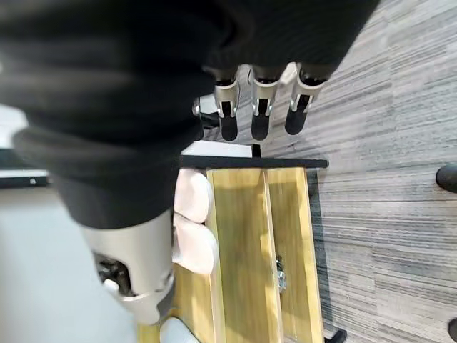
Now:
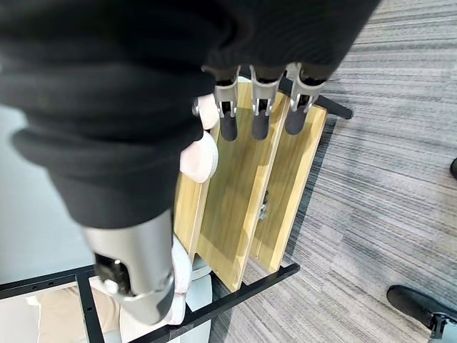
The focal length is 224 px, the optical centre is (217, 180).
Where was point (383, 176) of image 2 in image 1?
[382, 208]
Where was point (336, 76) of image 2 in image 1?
[302, 137]
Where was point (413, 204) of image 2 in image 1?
[422, 226]
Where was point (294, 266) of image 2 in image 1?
[340, 333]
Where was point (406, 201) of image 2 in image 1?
[415, 225]
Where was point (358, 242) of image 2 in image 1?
[392, 283]
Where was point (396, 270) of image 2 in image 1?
[444, 301]
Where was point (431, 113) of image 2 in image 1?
[394, 142]
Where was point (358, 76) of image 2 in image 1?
[319, 132]
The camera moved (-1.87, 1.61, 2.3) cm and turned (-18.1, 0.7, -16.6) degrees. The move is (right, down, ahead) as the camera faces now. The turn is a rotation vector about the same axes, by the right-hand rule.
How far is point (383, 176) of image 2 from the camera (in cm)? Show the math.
Match in image 1: (382, 208)
Lens distortion: small
Without the rotation = (382, 208) rotated by (18.1, -0.7, 16.6) degrees = (370, 182)
Parallax in x = 370 - 383 = -13 px
Pixels from centre = 370 - 217 = 153 px
Depth = (focal length · move right - pixels from centre · move ahead) / parallax = (224 · (-1.87) - 153 · 2.3) / (-13) = (-418.88 - 351.9) / (-13) = -770.78 / (-13) = 59.3 cm
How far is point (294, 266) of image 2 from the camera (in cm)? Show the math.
Match in image 1: (340, 333)
Lens distortion: small
Without the rotation = (340, 333) rotated by (18.1, -0.7, 16.6) degrees = (286, 268)
Parallax in x = 286 - 294 = -8 px, too small to triangulate
Estimated depth ≈ 75.5 cm
